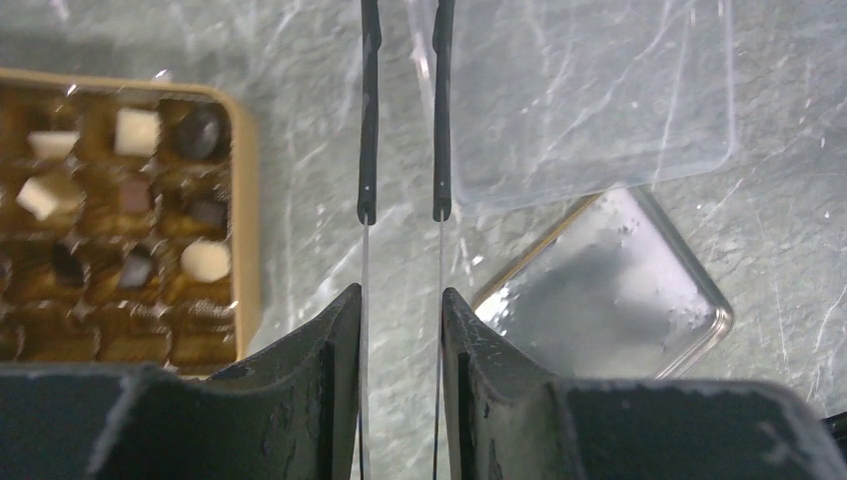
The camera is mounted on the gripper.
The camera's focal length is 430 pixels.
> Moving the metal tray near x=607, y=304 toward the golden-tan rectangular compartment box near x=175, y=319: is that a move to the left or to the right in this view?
left
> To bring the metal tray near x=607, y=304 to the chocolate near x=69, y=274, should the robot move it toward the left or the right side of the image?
left
